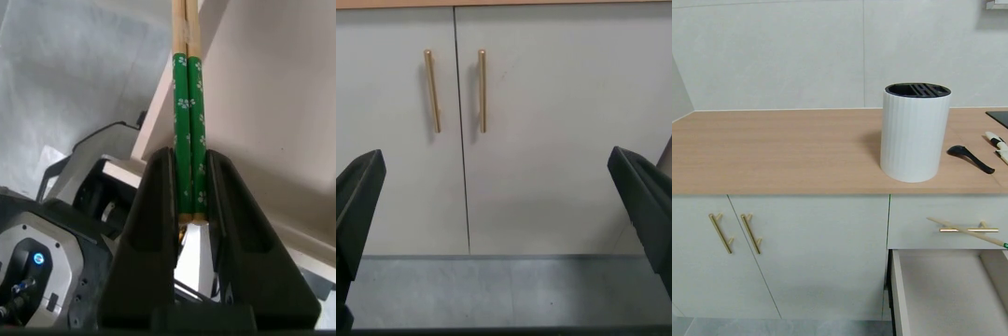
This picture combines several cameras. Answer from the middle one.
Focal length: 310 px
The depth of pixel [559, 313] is 0.86 meters.
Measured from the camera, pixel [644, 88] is 0.54 meters away.
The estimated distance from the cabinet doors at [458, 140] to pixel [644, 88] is 0.34 meters.
